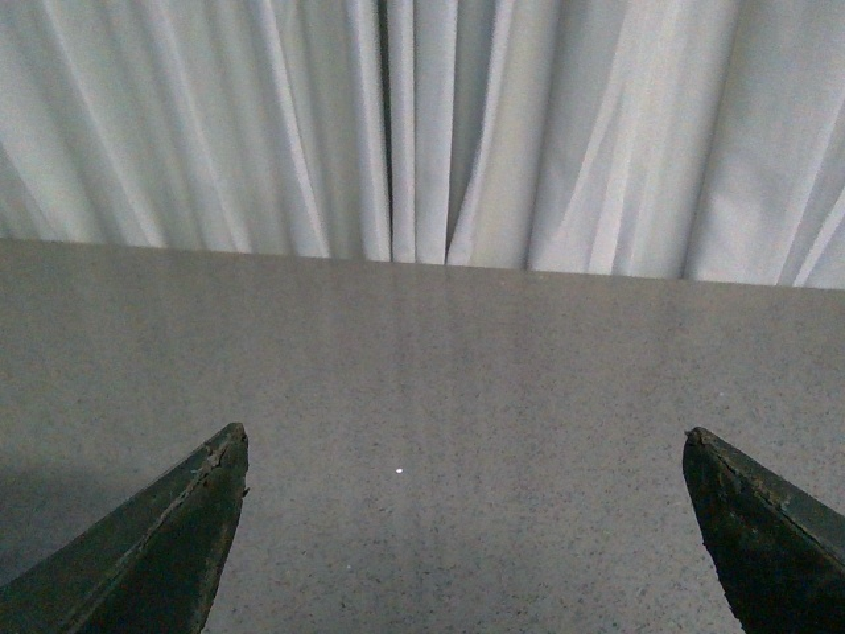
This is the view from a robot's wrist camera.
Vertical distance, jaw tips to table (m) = 0.229
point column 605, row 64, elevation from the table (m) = 0.238
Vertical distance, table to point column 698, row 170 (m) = 0.129
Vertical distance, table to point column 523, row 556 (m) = 0.000
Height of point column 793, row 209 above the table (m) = 0.103
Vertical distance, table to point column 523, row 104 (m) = 0.196
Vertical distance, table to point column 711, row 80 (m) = 0.217
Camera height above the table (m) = 0.302
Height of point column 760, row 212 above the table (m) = 0.095
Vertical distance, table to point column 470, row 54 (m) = 0.245
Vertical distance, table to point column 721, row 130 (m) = 0.173
